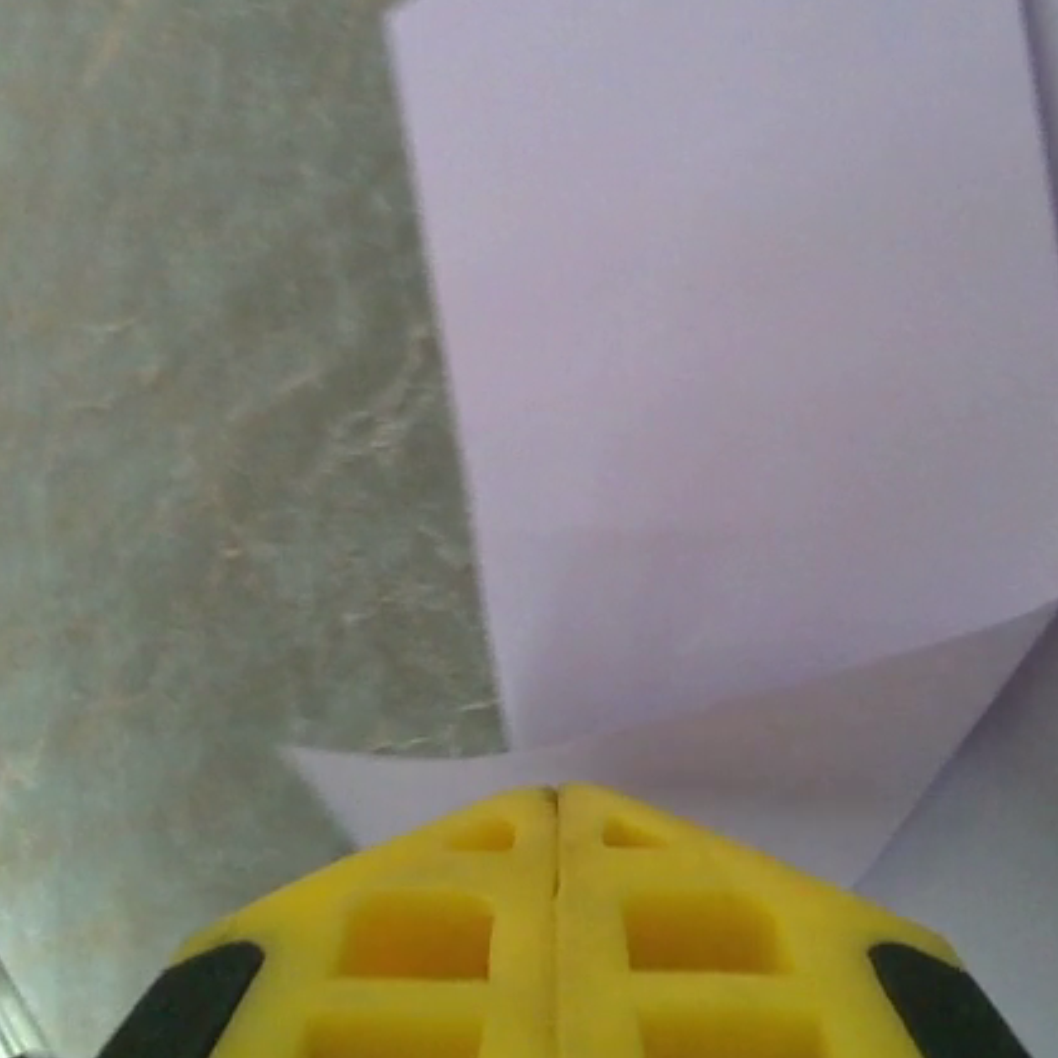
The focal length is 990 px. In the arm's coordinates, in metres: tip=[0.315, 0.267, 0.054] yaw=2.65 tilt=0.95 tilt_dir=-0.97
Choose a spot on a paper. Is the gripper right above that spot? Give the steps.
Paper: at (1054, 852)
Going straight down, the gripper lands at: (809, 748)
Gap right in the image ≈ 0.028 m
Gap up in the image ≈ -0.003 m
Image right, in the arm's axes = (cos(yaw), sin(yaw)) = (cos(2.65), sin(2.65)) = (-0.882, 0.472)
Image up, in the arm's axes = (-sin(yaw), cos(yaw)) = (-0.472, -0.882)
Move = gap right × image right + gap up × image up = 0.028 × (-0.882, 0.472) + (-0.003) × (-0.472, -0.882) = (-0.023, 0.016) m
New position = tip + move = (0.315, 0.267) + (-0.023, 0.016) = (0.292, 0.283) m
Length of the move = √((-0.023)² + 0.016²) = 0.028 m
Lined up (within 0.02 m)? 0.028 ≥ 0.02, so no
